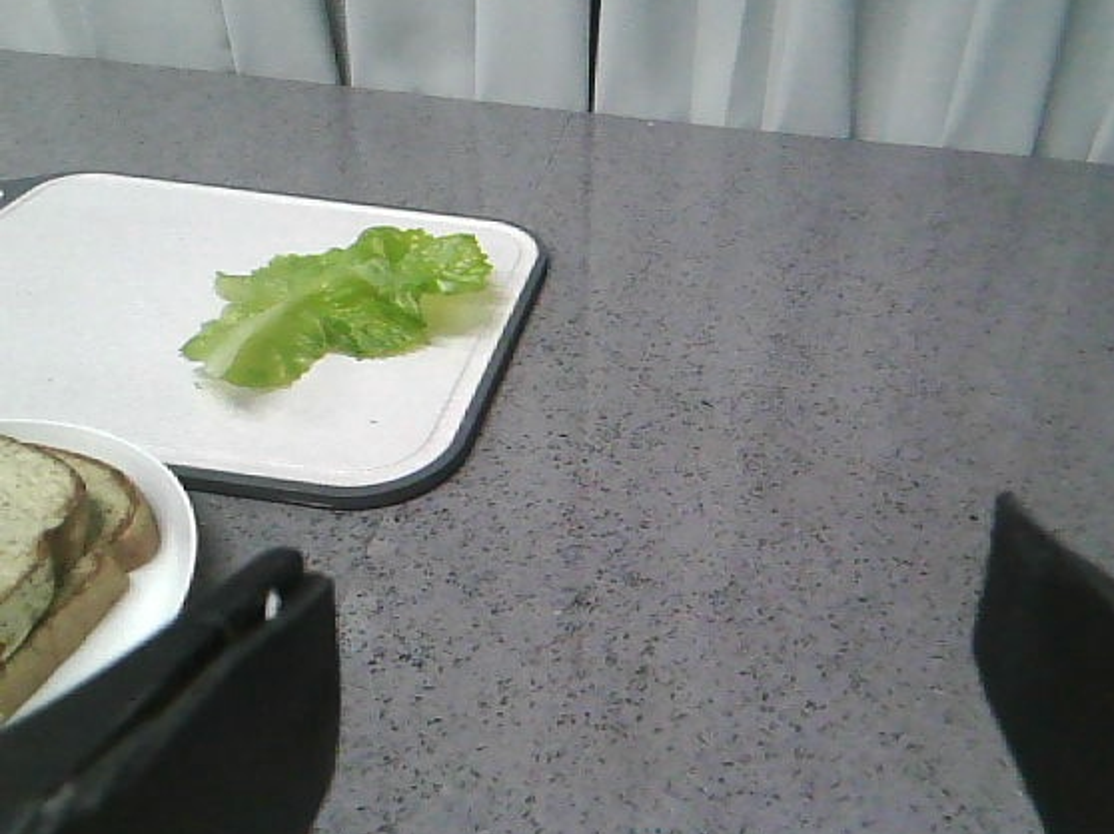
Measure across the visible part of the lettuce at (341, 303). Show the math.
Actual size ≈ 14.8 cm
Endpoints: (182, 351), (488, 260)
Apparent size = √((488 - 182)² + (351 - 260)²) = 319 px
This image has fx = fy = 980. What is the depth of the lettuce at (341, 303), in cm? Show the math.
Distance = focal length × actual size / apparent size = 980 × 14.8 / 319 = 45.5 cm
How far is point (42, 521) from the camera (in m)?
0.319
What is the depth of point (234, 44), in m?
0.771
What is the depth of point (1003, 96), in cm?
71.9
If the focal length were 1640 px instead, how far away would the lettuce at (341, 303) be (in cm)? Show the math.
Distance = focal length × actual size / apparent size = 1640 × 14.8 / 319 = 76.1 cm
